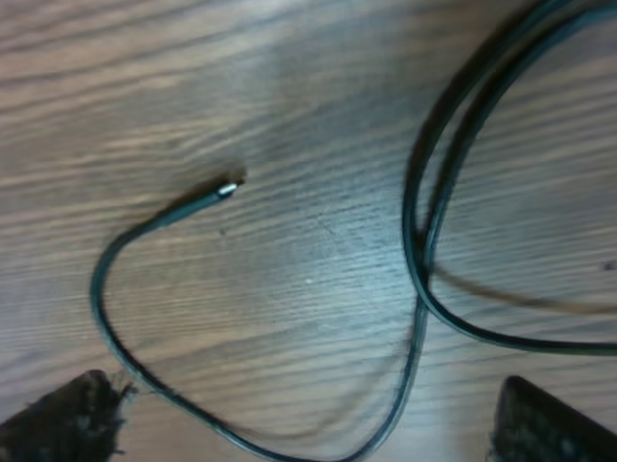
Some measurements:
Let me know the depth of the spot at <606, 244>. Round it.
15 centimeters.
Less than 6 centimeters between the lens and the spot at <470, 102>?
No.
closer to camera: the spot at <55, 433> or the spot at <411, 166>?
The spot at <55, 433>.
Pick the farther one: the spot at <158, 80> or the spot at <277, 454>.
The spot at <277, 454>.
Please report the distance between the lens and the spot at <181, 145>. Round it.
16 centimeters.
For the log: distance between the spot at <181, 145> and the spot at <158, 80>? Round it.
2 centimeters.
